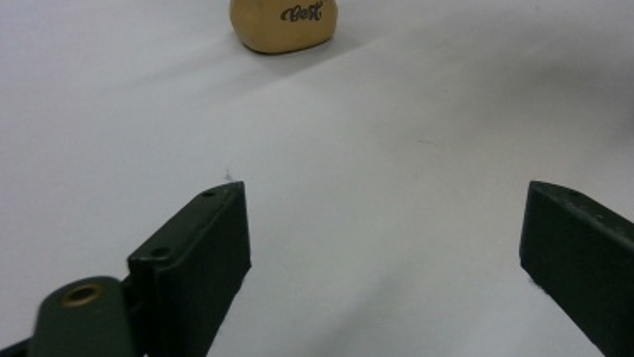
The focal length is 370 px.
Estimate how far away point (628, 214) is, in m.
0.21
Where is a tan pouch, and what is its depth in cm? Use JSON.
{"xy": [283, 5], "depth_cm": 25.9}
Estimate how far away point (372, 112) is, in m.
0.25
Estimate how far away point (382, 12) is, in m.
0.36
